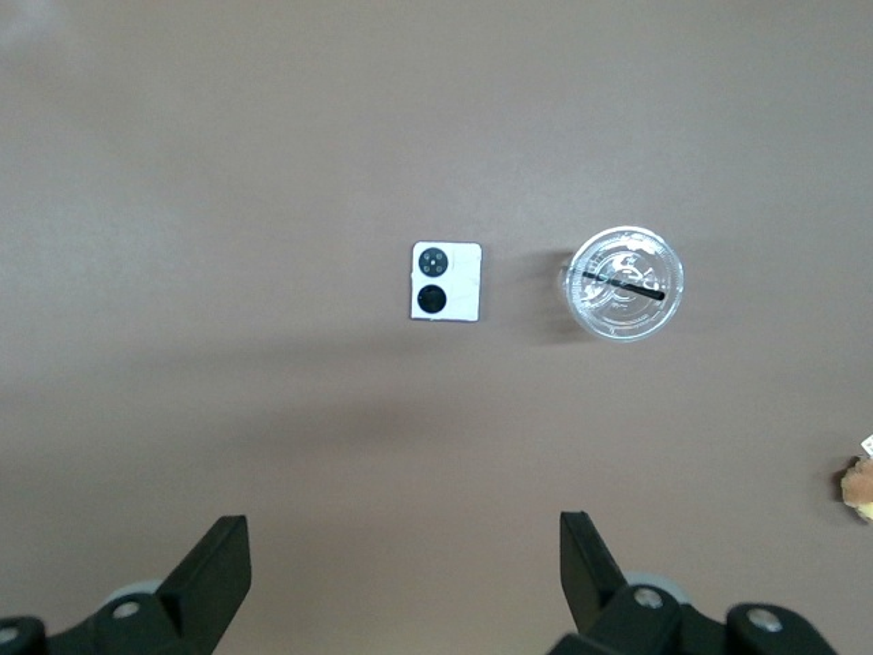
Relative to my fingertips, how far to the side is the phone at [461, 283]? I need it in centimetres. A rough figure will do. About 4 cm right, I think.
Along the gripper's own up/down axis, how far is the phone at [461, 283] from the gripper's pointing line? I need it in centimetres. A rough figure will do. 6 cm up relative to the gripper axis.
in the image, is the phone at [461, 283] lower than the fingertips No.
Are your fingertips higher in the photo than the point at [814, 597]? Yes.
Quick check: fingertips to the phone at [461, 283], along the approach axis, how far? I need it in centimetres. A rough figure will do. It's 44 cm.
